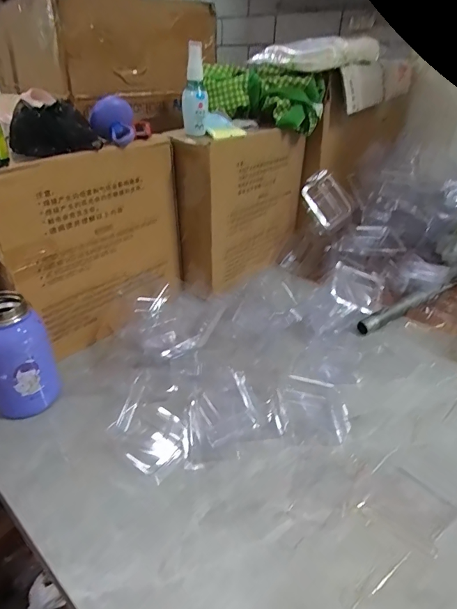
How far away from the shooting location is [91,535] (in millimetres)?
362

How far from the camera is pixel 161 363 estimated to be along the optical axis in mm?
551

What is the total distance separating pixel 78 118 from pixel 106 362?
0.33m

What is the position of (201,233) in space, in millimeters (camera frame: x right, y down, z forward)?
(-44, -117, 660)

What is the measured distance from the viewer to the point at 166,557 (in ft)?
1.15

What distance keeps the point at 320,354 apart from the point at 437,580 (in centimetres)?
30.1

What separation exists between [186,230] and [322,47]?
1.208 ft

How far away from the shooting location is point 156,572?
0.34 meters

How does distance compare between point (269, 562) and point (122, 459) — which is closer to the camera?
point (269, 562)

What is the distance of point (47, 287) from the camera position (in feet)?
1.74

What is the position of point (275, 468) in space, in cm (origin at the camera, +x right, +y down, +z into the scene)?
(5.1, 17.6, 42.8)

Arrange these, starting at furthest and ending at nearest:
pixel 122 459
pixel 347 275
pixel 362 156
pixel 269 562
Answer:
pixel 362 156, pixel 347 275, pixel 122 459, pixel 269 562

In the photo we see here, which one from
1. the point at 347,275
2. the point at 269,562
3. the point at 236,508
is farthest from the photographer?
the point at 347,275

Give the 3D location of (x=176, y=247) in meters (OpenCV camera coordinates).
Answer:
(-0.090, -0.100, 0.691)

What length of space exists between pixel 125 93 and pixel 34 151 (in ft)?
1.10

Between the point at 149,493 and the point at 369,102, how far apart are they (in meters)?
0.79

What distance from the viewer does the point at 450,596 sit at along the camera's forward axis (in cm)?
32.2

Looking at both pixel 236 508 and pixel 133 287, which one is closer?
pixel 236 508

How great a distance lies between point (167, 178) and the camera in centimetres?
62.6

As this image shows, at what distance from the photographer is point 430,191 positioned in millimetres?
797

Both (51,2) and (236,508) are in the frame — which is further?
(51,2)

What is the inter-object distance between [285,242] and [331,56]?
0.34 m

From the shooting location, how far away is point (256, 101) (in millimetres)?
703
